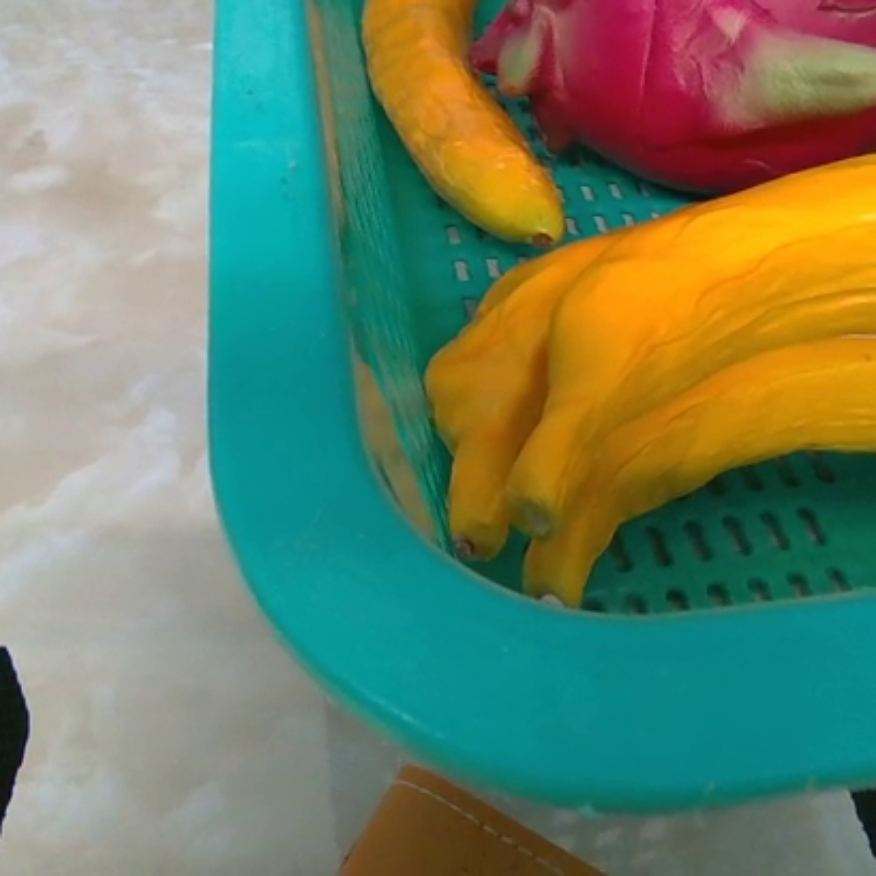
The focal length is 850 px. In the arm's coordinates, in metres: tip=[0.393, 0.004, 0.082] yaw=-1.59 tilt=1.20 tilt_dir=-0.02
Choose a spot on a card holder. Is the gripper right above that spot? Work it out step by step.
Card holder: pixel (461, 836)
Spot straight below the gripper: (434, 689)
Gap right in the image ~ 0.005 m
Gap up in the image ~ -0.001 m
Image right, in the arm's axes = (cos(yaw), sin(yaw)) = (cos(-1.59), sin(-1.59)) = (-0.019, -1.000)
Image up, in the arm's axes = (-sin(yaw), cos(yaw)) = (1.000, -0.019)
Move = gap right * image right + gap up * image up = 0.005 * (-0.019, -1.000) + (-0.001) * (1.000, -0.019) = (-0.001, -0.005) m
Goal = tip + move = (0.393, 0.004) + (-0.001, -0.005) = (0.392, -0.001) m
Length of the move = sqrt((-0.001)**2 + (-0.005)**2) = 0.005 m
Lined up (within 0.02 m)? 0.005 < 0.02, so yes
